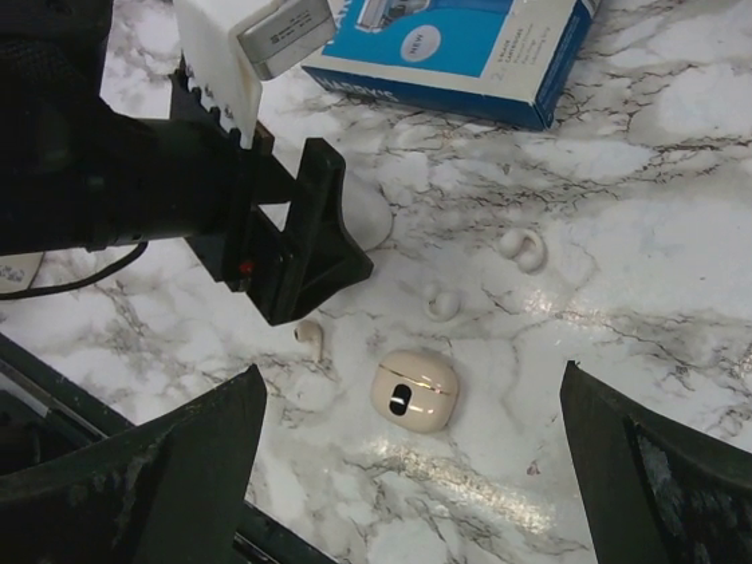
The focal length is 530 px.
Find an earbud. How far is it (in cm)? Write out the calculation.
Position in the image: (523, 247)
Opposite edges: (506, 234), (544, 263)
Size in pixels = √((544 - 506)² + (263 - 234)²) = 48 px
Actual size ≈ 2.8 cm
Depth = focal length × actual size / size in pixels = 530 × 2.8 / 48 = 30.9 cm
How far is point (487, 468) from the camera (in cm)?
30.6
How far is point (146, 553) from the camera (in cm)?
8.8
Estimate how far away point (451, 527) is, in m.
0.310
